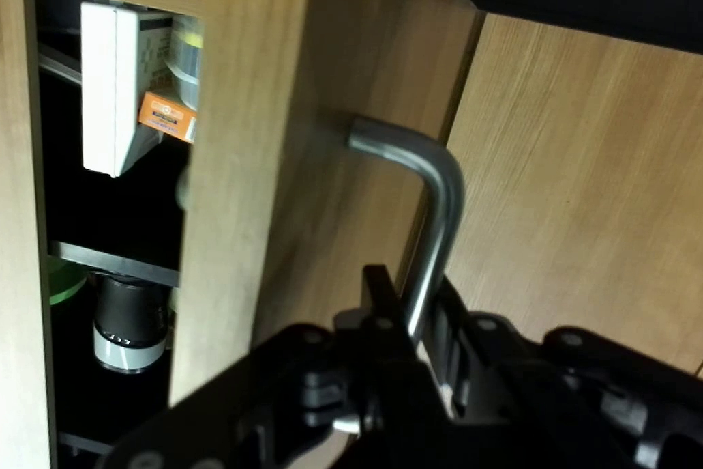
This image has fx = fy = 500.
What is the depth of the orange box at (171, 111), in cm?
60.5
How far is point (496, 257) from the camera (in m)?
0.557
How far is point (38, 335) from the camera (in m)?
0.692
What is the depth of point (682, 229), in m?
0.516
